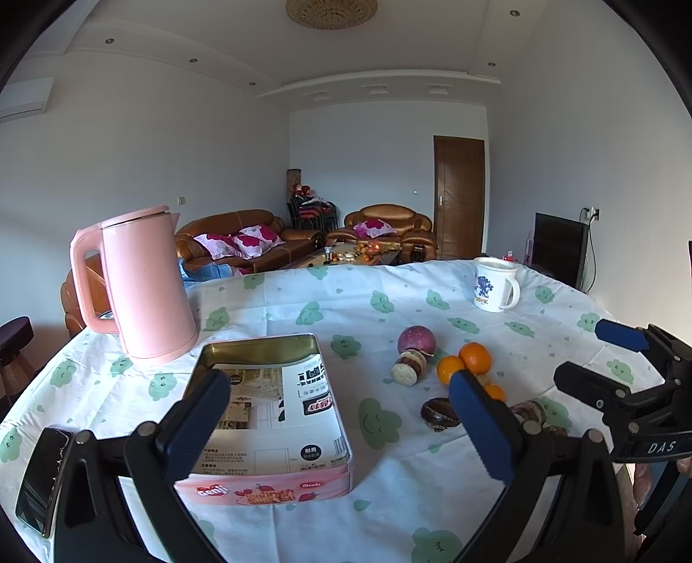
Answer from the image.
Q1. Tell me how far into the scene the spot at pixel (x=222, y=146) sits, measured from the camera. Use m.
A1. 2.84 m

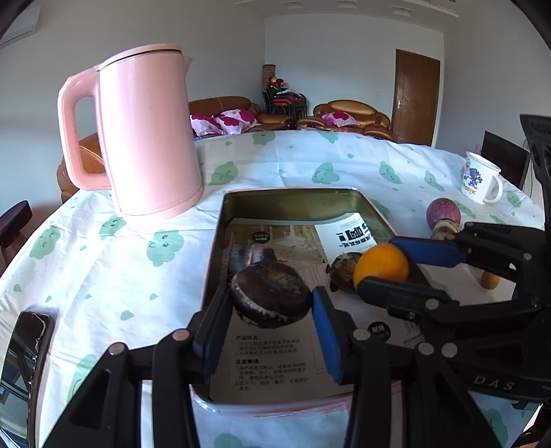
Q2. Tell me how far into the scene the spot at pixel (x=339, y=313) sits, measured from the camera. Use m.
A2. 0.09 m

